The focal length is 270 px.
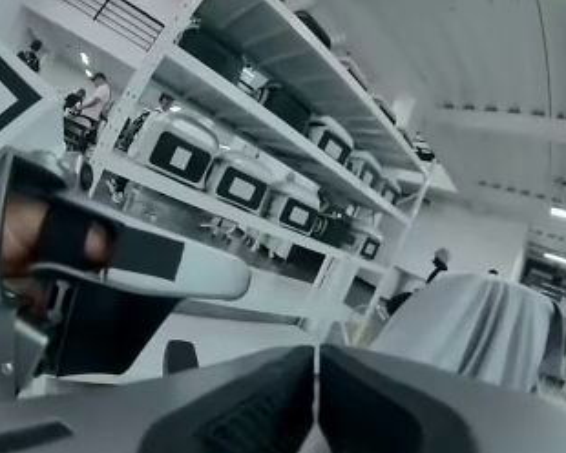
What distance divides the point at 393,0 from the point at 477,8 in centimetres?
63.8

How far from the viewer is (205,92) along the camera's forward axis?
1.18 m

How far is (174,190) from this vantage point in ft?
3.54

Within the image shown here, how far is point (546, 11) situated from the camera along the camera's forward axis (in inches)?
36.87

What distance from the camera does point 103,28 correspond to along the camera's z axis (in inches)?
193.85

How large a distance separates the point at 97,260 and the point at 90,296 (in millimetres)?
41

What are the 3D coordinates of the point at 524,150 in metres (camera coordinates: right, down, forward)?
(2.717, -0.828, 2.349)

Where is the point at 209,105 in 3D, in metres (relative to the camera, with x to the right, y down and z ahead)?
(-0.400, -0.630, 1.364)

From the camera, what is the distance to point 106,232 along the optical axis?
119mm

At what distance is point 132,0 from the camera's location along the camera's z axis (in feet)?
15.35

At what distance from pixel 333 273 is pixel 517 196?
333.2 cm

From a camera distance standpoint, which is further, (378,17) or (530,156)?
(530,156)

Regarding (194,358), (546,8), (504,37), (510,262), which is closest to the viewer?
(194,358)

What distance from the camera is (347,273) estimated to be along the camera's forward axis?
8.199 ft

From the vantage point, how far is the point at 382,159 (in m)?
2.15

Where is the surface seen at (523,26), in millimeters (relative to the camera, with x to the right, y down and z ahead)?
(1571, -1330, 1151)

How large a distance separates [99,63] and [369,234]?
8.12 m

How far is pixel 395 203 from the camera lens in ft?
6.79

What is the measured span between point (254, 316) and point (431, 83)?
2.79 meters

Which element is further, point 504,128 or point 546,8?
point 504,128

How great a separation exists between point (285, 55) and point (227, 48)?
1.261 ft

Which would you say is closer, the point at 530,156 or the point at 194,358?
the point at 194,358

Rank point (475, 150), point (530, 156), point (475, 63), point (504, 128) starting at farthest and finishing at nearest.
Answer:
point (475, 150) > point (530, 156) > point (504, 128) > point (475, 63)
